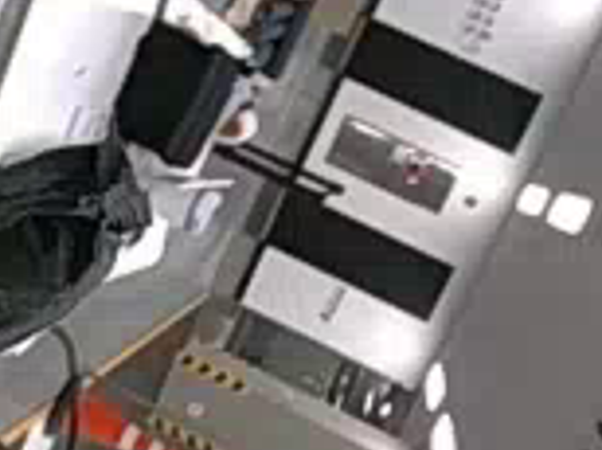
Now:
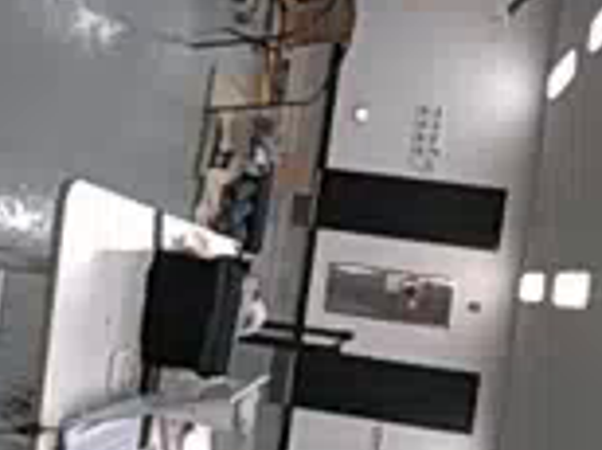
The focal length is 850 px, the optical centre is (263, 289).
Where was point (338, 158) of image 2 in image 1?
[387, 11]
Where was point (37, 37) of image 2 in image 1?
out of view
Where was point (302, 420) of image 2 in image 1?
[271, 260]
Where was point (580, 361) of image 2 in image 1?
[553, 283]
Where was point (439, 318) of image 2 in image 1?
[433, 203]
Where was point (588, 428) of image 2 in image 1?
[536, 346]
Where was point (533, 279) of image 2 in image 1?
[536, 192]
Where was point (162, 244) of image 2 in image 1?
[163, 15]
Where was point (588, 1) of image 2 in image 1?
out of view
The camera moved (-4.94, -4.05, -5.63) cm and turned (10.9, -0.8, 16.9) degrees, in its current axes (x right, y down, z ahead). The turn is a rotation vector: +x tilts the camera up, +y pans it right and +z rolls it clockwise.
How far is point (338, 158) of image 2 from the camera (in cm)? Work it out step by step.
Match in image 1: (387, 11)
Lens distortion: small
Without the rotation = (387, 11) rotated by (-10.9, 0.8, -16.9) degrees = (334, 155)
Disparity in x = 334 - 338 = -4 px, too small to triangulate
Depth ≈ 866.7 cm
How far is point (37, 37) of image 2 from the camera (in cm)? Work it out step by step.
Match in image 1: out of view, so can't triangulate
Depth ≈ 260.7 cm
